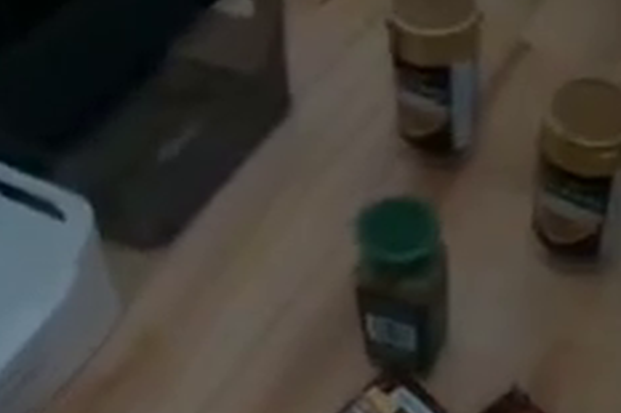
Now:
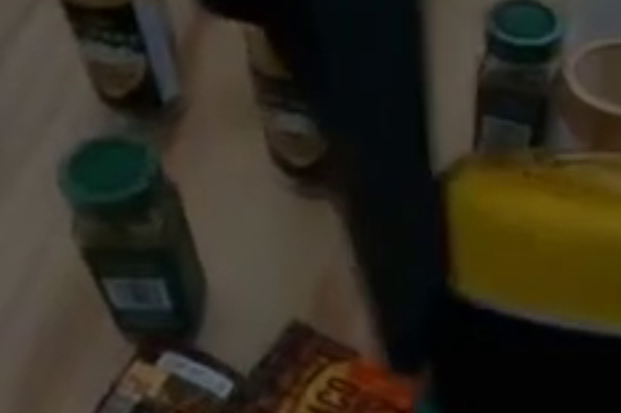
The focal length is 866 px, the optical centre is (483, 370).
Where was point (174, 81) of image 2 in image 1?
[467, 132]
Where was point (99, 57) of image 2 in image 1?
[410, 102]
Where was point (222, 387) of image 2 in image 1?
out of view
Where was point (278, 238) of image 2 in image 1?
[521, 300]
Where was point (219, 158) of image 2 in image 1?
[488, 210]
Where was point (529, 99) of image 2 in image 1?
out of view
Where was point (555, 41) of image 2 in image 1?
out of view
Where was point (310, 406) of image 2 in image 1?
out of view
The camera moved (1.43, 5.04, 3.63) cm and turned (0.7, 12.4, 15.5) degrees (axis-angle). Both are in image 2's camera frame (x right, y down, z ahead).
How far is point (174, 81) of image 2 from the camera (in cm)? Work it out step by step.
In image 1: (467, 132)
Lens distortion: small
With the camera's turn undone = (467, 132) rotated by (-0.7, -12.4, -15.5) degrees = (214, 174)
Disparity in y = 174 - 81 = 93 px
Pixels from centre = 174 - 370 = -196 px
Depth = (focal length · move down - pixels from centre · move ahead) / disparity = (866 · 5.04 - (-196) · 3.63) / 93 = (4364.64 - (-711.48)) / 93 = 5076.12 / 93 = 54.6 cm
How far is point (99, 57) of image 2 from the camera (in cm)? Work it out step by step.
In image 1: (410, 102)
Lens distortion: small
With the camera's turn undone = (410, 102) rotated by (-0.7, -12.4, -15.5) degrees = (145, 157)
Disparity in y = 157 - 57 = 100 px
Pixels from centre = 157 - 370 = -213 px
Depth = (focal length · move down - pixels from centre · move ahead) / disparity = (866 · 5.04 - (-213) · 3.63) / 100 = (4364.64 - (-773.19)) / 100 = 5137.83 / 100 = 51.4 cm
